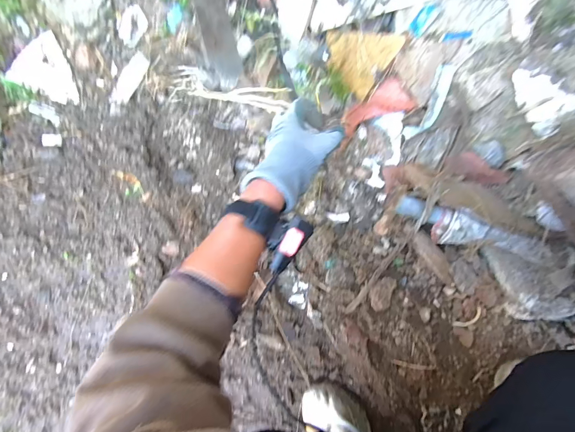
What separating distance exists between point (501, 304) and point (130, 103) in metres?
0.756

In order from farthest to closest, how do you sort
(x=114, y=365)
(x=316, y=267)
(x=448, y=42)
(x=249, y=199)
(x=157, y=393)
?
(x=316, y=267), (x=448, y=42), (x=249, y=199), (x=114, y=365), (x=157, y=393)

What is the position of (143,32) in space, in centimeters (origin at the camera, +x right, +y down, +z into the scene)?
(-27.7, -35.2, 64.3)

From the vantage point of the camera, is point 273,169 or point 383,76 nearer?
point 273,169

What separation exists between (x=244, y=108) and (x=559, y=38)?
461 mm

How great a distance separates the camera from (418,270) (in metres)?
0.569

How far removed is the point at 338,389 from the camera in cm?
58.0

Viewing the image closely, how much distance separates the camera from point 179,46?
62.1 centimetres

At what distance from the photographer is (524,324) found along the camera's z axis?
0.553 meters

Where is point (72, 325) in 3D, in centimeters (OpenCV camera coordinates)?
(-45.8, 23.2, 71.3)

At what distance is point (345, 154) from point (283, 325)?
322 millimetres

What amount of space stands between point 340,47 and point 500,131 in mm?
286

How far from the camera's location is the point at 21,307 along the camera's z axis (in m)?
0.716

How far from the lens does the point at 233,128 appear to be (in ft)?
2.099

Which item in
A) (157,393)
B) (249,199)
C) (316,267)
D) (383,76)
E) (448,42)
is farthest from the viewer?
(316,267)

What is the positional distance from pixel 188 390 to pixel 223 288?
102 mm

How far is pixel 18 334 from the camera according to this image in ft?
2.342

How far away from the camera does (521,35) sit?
405 millimetres

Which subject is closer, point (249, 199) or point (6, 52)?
point (249, 199)

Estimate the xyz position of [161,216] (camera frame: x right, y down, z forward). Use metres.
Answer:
(-0.240, 0.000, 0.640)

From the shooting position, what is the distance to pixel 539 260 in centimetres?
45.1

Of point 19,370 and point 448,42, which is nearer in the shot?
point 448,42

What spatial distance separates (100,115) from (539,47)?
742 millimetres
